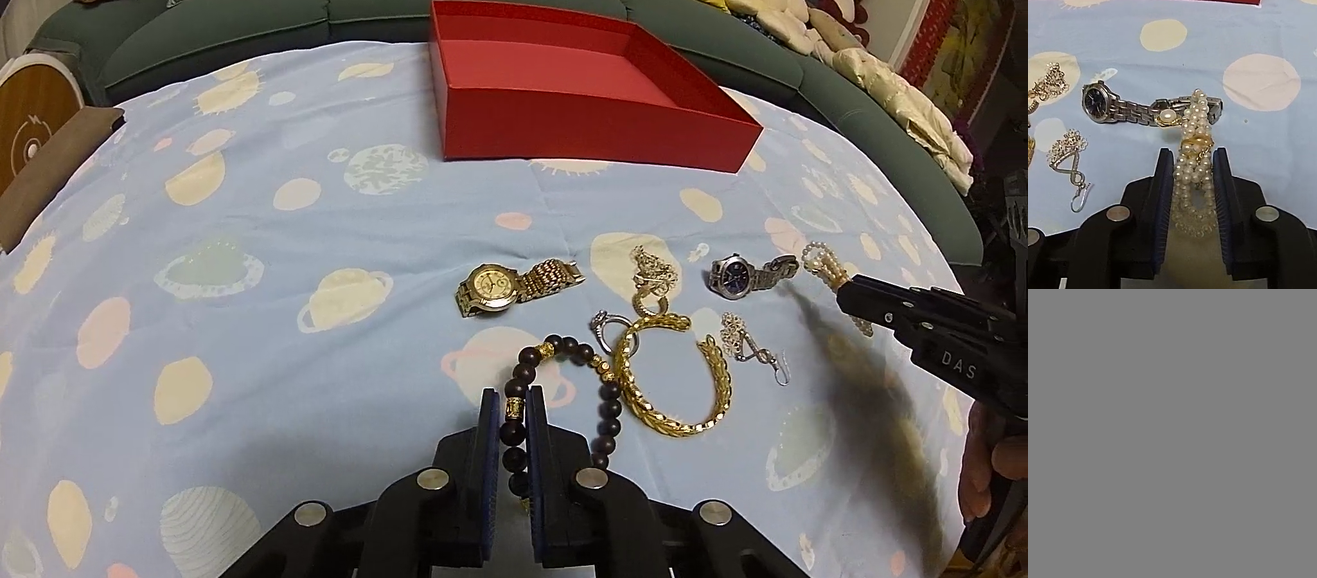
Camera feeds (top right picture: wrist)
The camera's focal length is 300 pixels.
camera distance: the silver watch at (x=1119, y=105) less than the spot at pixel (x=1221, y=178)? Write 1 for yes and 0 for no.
0
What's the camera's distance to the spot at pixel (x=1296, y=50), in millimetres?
183 mm
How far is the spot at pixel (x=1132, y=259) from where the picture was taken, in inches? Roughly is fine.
3 in
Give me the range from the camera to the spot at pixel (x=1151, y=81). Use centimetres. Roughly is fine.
19 cm
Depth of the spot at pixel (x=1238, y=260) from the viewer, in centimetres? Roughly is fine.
7 cm
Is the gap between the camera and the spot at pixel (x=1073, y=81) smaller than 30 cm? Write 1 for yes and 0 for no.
1
